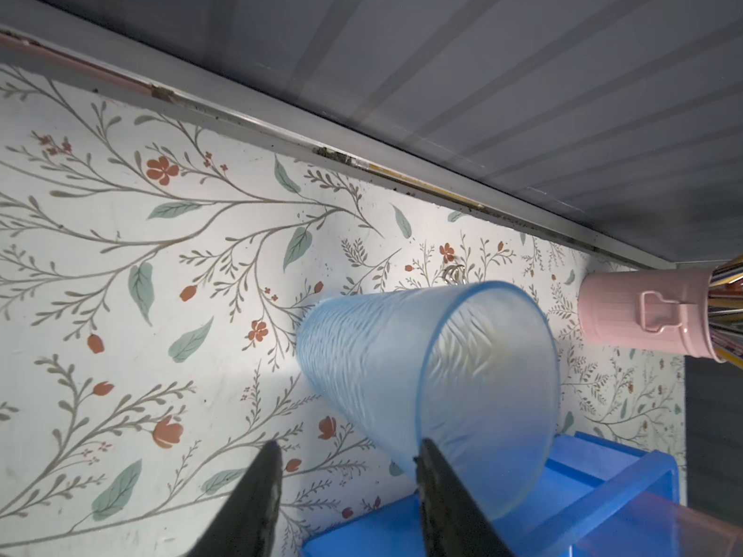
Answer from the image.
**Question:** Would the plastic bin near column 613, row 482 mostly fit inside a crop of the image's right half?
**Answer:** yes

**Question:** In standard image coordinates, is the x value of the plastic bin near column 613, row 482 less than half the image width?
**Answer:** no

